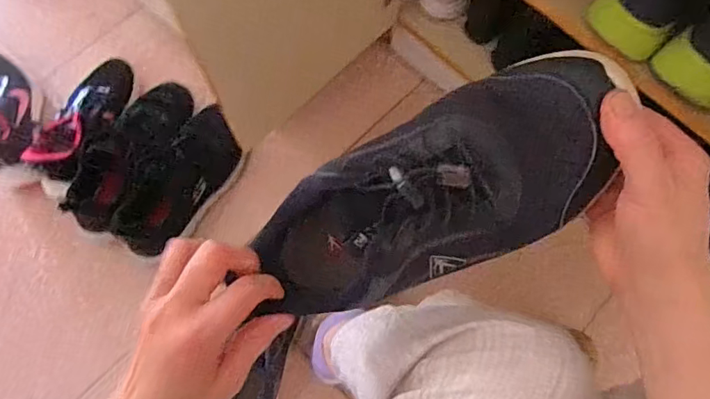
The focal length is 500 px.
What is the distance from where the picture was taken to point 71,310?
0.82 m

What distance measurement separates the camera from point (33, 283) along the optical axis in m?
0.85

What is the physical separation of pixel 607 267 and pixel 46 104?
3.160 feet

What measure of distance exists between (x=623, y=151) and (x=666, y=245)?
56 mm

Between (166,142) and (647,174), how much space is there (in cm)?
75.3

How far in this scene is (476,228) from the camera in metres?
0.33

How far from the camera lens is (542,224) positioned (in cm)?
32.1

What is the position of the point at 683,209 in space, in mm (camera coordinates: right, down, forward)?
(175, 5, 261)

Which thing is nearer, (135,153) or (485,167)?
(485,167)

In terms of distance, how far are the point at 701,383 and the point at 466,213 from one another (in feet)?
0.51

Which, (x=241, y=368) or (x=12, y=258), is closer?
(x=241, y=368)

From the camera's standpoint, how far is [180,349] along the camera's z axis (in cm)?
30.6

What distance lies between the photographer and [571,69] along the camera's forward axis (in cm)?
29.9

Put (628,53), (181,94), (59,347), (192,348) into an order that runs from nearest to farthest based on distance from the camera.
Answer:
(192,348), (628,53), (59,347), (181,94)

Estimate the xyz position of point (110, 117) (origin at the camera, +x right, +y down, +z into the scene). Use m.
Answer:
(-0.412, -0.139, 0.864)

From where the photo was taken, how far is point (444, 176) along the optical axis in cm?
31.0

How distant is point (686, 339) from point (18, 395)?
35.65 inches

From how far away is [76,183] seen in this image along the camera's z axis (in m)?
0.83

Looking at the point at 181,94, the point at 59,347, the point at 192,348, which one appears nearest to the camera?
the point at 192,348

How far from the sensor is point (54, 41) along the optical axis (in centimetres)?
100.3

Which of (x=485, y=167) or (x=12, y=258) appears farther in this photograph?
(x=12, y=258)

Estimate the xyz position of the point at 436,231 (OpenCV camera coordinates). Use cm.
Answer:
(5.4, 2.1, 33.1)

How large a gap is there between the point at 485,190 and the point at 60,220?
78.6cm
